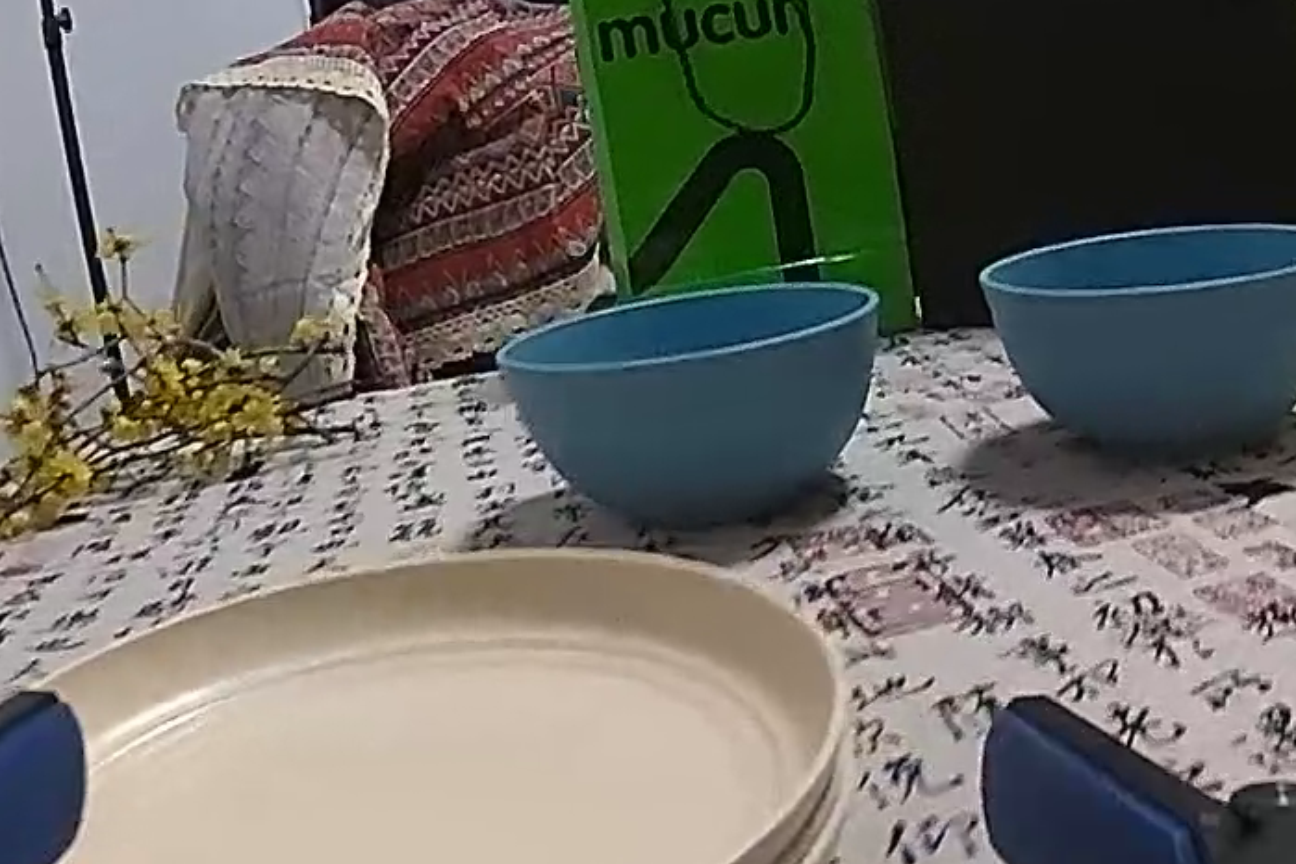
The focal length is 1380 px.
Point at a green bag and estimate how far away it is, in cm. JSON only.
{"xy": [727, 99], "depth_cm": 81.6}
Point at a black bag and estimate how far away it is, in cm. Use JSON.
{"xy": [1081, 28], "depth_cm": 73.8}
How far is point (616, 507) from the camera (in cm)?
54.0
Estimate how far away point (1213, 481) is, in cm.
46.5
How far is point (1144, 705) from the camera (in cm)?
31.7
